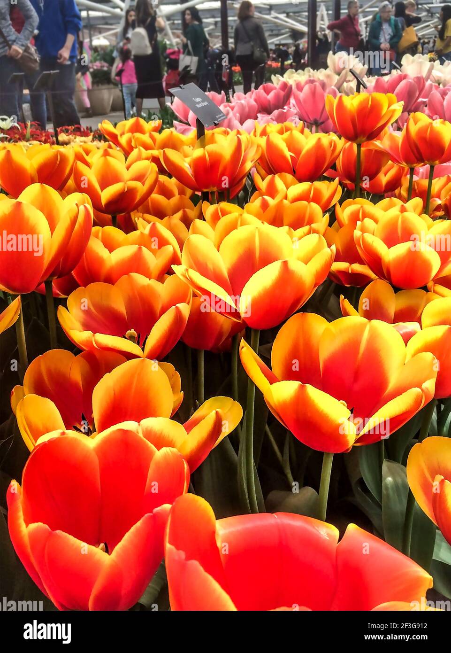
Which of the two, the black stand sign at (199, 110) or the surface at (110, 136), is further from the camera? The surface at (110, 136)
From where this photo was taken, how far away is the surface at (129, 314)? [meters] 1.412m
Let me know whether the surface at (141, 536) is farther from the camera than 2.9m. No
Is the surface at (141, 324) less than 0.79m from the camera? No
